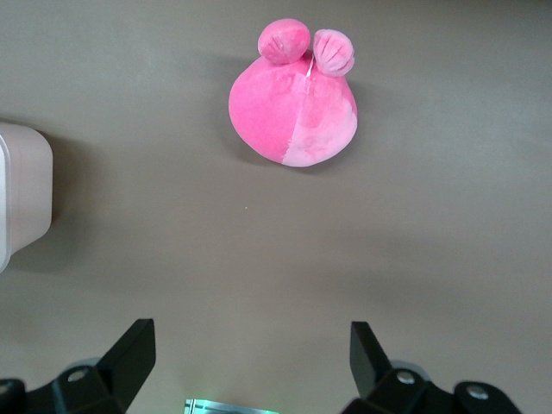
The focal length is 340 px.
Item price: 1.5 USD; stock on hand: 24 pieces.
1. What is the direct line distance between the toy at pixel column 294, row 108 and the surface at column 523, row 302?
23.1 inches
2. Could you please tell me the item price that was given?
The item price given is 1.5 USD.
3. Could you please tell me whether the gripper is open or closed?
The gripper is open.
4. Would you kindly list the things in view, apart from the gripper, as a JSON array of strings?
["pink plush toy", "pale rounded container-like object", "shiny teal object", "grey surface"]
5. which is deeper the toy at pixel column 294, row 108 or the surface at column 57, row 166
the surface at column 57, row 166
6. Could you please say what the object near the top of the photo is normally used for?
It is normally used for playing with or cuddling.
7. Which one is less deep in the scene, the spot at pixel column 21, row 198 or the surface at column 523, row 302?
the spot at pixel column 21, row 198
